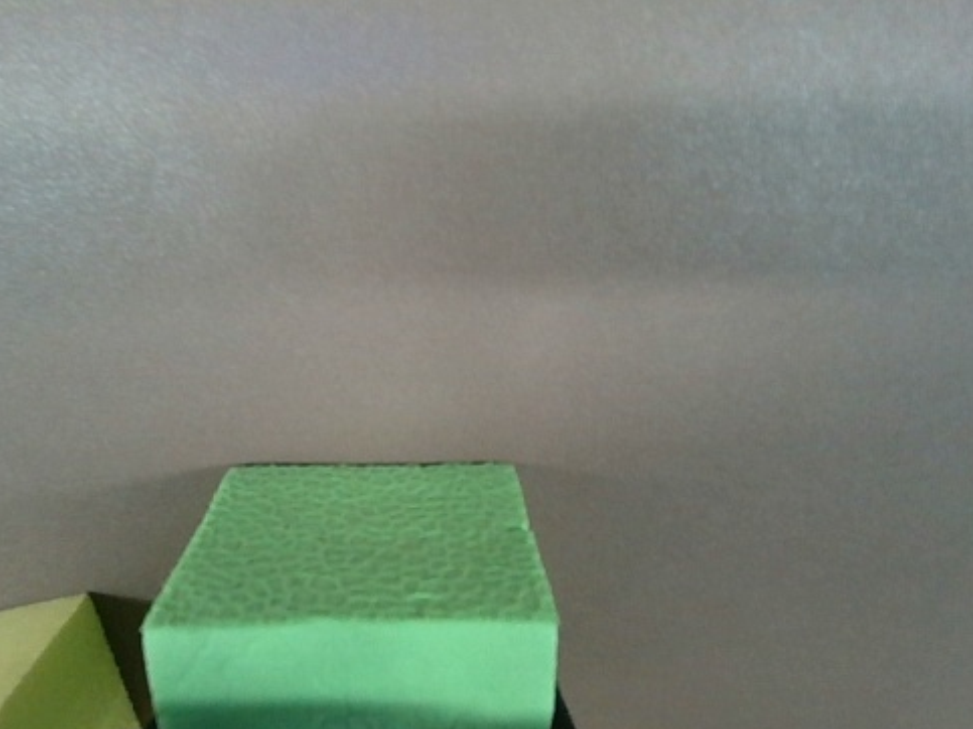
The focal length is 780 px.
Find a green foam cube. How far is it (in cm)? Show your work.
Location: (349, 633)
Edge pixels: (152, 681), (554, 681)
Apparent span = 554 - 152 = 402 px
Actual span ≈ 5.9 cm
Distance from the camera = focal length · actual span / apparent span = 780 · 5.9 / 402 = 11.4 cm
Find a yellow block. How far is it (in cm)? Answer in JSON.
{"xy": [1, 689], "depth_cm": 14.5}
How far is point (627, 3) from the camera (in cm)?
14.0
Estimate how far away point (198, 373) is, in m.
0.16
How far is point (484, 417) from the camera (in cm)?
16.5
